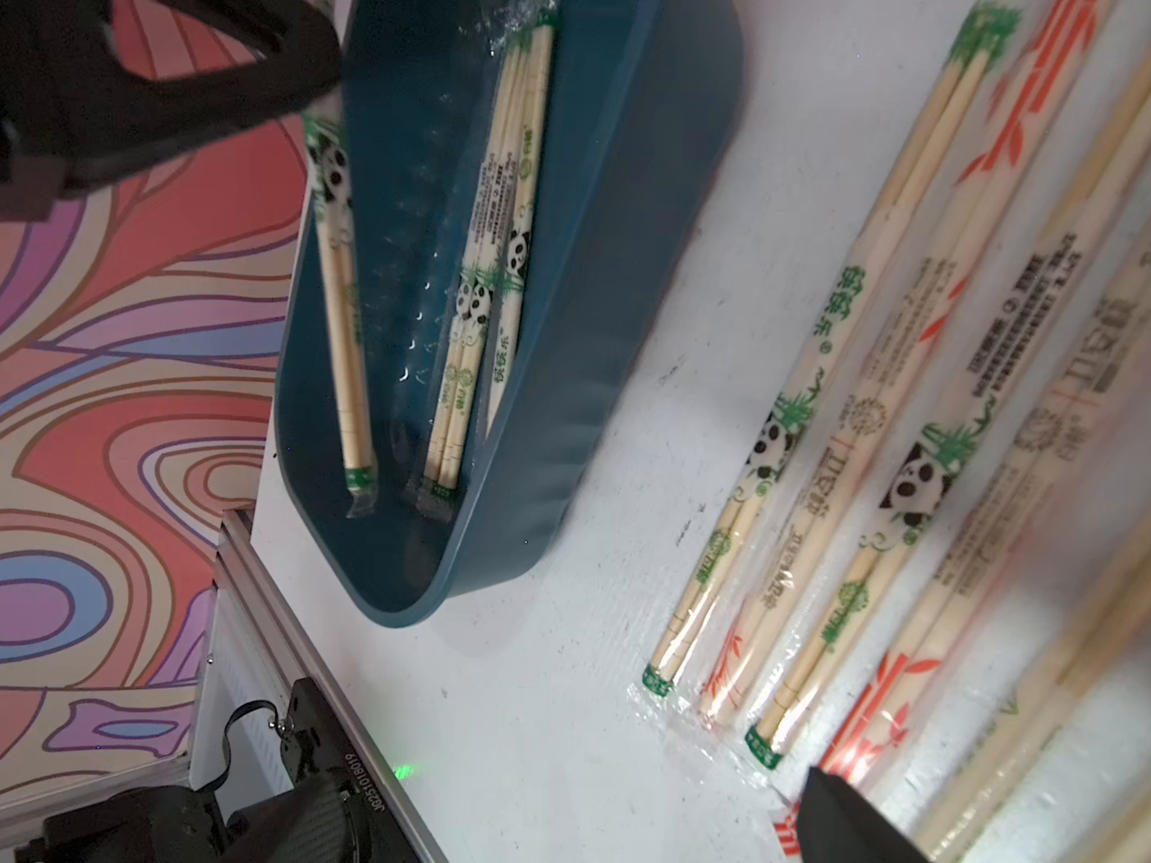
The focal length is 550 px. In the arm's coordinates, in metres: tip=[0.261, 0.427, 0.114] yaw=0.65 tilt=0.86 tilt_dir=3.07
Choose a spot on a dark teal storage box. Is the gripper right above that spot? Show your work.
Dark teal storage box: at (643, 104)
Spot straight below the gripper: (793, 688)
Offset right in the picture: about -0.014 m
Offset up in the picture: about 0.148 m
Picture right, in the arm's axes = (cos(yaw), sin(yaw)) = (cos(0.65), sin(0.65)) = (0.796, 0.605)
Picture up, in the arm's axes = (-sin(yaw), cos(yaw)) = (-0.605, 0.796)
Move = offset right * picture right + offset up * picture up = -0.014 * (0.796, 0.605) + 0.148 * (-0.605, 0.796) = (-0.101, 0.109) m
Goal = tip + move = (0.261, 0.427) + (-0.101, 0.109) = (0.160, 0.536) m
Distance to move = sqrt((-0.101)^2 + 0.109^2) = 0.149 m
Lined up (within 0.02 m)? 0.149 >= 0.02, so no
